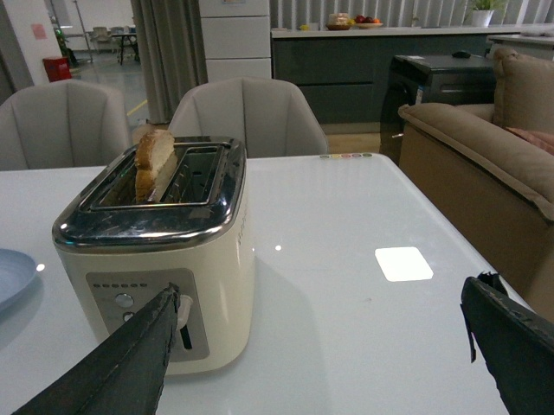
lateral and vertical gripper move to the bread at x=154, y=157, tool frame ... 134 mm to the left and 57 mm down
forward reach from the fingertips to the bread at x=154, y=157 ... 252 mm
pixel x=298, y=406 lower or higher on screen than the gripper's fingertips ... lower
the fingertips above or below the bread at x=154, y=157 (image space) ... below
